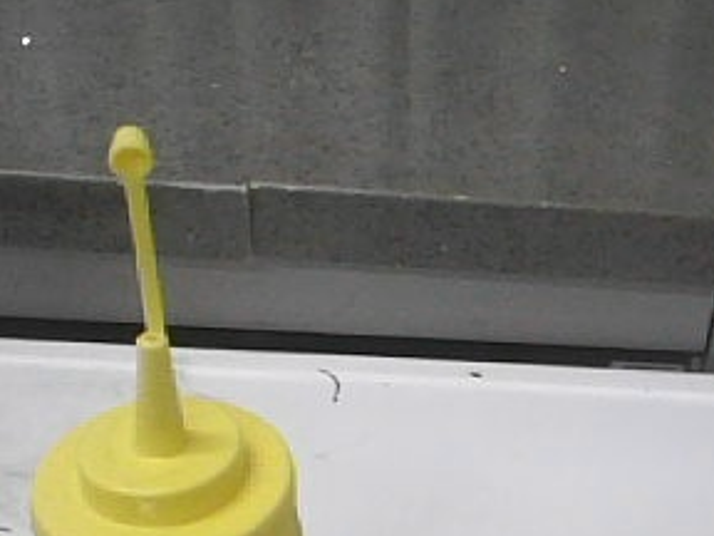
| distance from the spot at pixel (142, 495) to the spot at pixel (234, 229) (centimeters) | 30.6 |
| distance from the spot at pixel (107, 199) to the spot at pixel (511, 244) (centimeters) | 18.3 |
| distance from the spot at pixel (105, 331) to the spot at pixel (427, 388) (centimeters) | 16.2 |
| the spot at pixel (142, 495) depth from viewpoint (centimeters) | 27.5 |
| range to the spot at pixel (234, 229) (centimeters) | 57.3 |
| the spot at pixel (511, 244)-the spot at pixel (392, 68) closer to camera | spot at pixel (511, 244) |
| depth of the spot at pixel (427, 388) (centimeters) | 59.1 |
